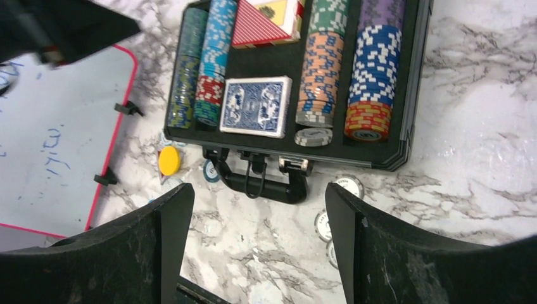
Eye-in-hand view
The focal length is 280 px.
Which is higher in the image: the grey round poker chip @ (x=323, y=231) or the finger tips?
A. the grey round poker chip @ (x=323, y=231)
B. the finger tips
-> B
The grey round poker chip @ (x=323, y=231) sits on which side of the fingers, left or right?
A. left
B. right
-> B
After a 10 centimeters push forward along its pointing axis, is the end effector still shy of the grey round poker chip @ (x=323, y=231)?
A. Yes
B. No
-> B
